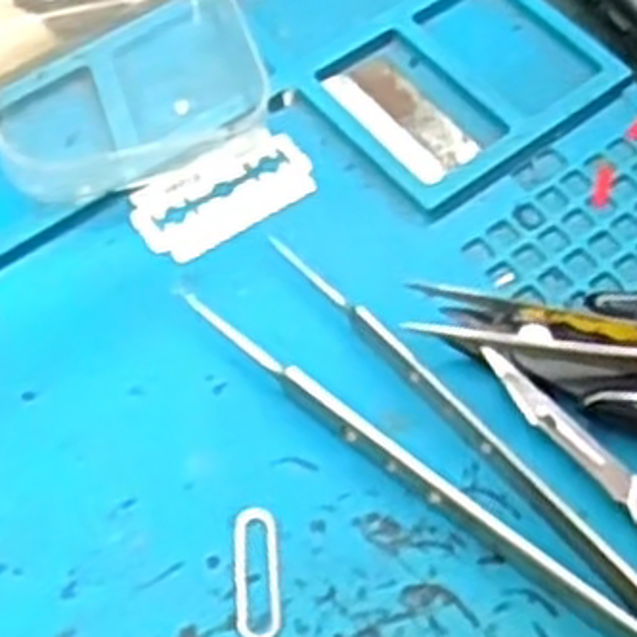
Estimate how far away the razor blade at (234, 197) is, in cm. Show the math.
Opposite edges: (141, 239), (301, 149)
Physical size ≈ 4.2 cm
Size in the image = √((301 - 141)² + (239 - 149)²) = 184 px
Focal length ≈ 1310 px
Distance from the camera = focal length · physical size / size in the image = 1310 · 4.2 / 184 = 29.9 cm
